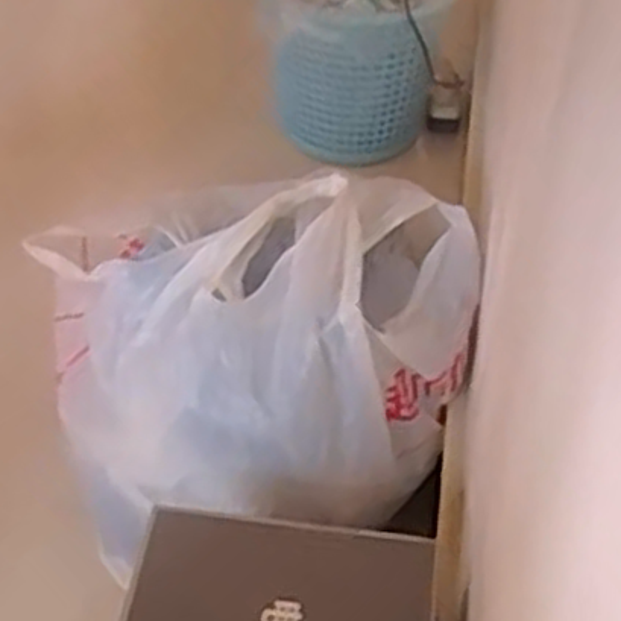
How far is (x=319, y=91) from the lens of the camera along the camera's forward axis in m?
1.260

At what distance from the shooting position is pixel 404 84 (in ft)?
4.123

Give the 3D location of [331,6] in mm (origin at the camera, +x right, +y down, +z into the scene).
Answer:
(24, -335, 1190)

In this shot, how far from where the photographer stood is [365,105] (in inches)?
50.31

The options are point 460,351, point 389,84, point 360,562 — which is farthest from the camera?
point 389,84

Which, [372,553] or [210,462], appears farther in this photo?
[210,462]

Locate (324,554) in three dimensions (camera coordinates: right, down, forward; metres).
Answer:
(0.009, 0.159, 0.694)

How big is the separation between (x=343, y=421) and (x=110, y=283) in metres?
0.247

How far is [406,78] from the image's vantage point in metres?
1.248

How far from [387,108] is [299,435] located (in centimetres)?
59.0

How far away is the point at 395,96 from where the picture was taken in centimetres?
127.3

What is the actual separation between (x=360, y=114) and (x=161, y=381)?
558 mm

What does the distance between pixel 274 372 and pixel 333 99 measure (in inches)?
21.69

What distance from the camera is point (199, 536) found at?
0.697 m

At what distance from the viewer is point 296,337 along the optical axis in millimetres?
807

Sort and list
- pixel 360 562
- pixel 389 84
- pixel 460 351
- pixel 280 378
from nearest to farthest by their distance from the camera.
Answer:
1. pixel 360 562
2. pixel 280 378
3. pixel 460 351
4. pixel 389 84

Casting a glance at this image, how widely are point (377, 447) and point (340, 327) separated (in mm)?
106

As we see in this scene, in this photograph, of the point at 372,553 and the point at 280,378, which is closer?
the point at 372,553

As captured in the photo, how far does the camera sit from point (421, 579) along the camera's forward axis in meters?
0.689

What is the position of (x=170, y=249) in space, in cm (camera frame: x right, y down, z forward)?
(-11.8, -5.1, 91.3)

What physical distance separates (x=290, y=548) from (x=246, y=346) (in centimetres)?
18.3

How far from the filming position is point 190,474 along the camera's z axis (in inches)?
32.76
